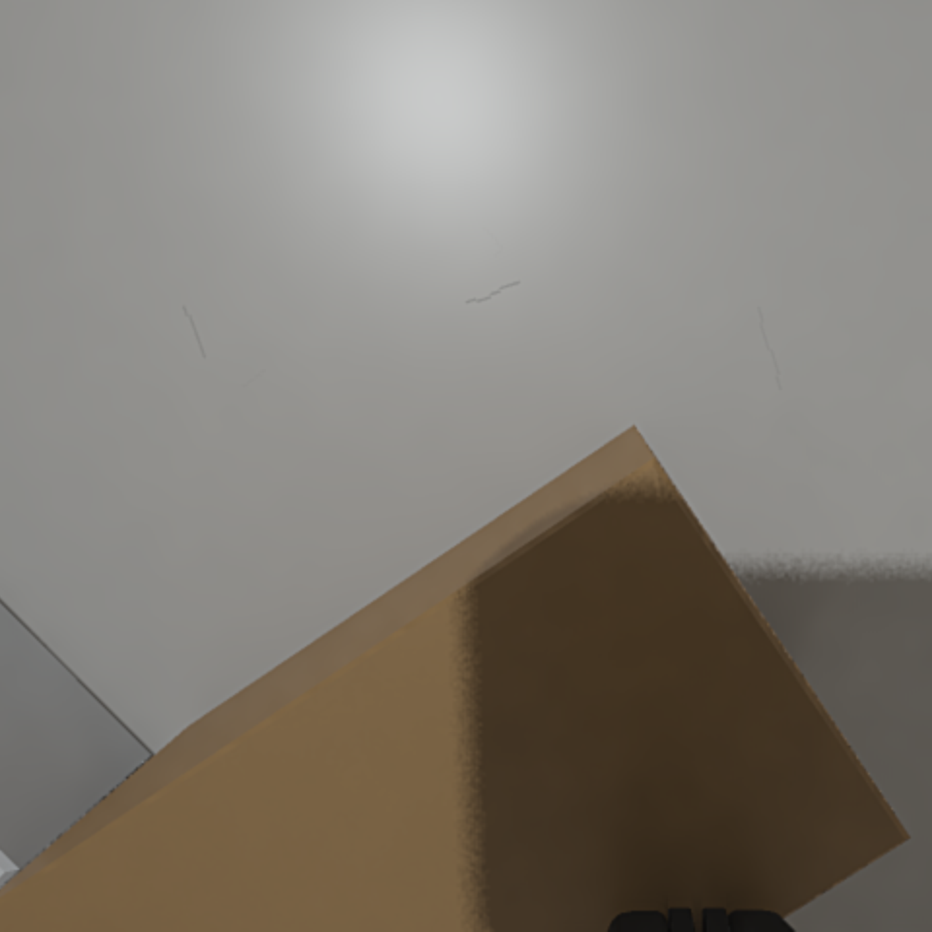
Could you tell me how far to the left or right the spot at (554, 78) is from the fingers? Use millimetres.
15 millimetres left to line up with the spot at (554, 78).
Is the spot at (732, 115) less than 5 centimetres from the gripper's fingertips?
No.
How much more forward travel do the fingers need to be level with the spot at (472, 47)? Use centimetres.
5.3 centimetres along the approach axis.
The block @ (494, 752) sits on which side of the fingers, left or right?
For the block @ (494, 752), it's left.
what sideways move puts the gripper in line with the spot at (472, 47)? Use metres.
Should be 0.026 metres left.
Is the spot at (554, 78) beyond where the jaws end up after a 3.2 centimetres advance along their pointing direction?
Yes.
